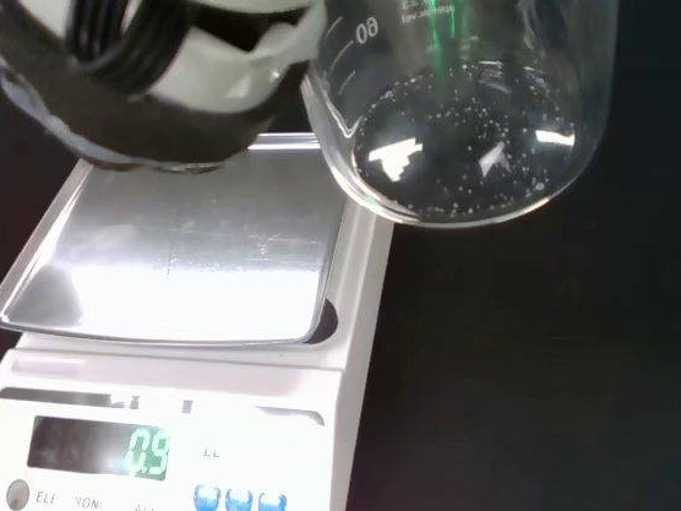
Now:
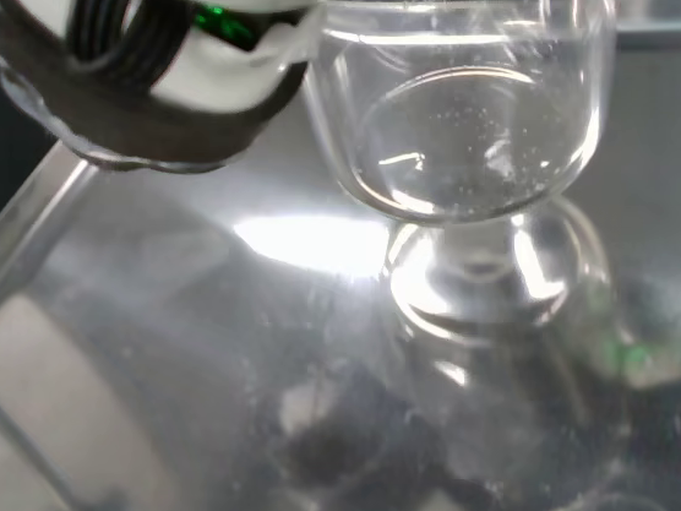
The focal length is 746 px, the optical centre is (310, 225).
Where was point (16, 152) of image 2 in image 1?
out of view
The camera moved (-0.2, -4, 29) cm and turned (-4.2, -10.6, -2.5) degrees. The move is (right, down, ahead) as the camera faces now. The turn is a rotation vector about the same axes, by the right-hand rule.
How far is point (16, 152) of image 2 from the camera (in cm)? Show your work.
Same point in image 1: out of view, so can't triangulate
Depth: about 34.2 cm
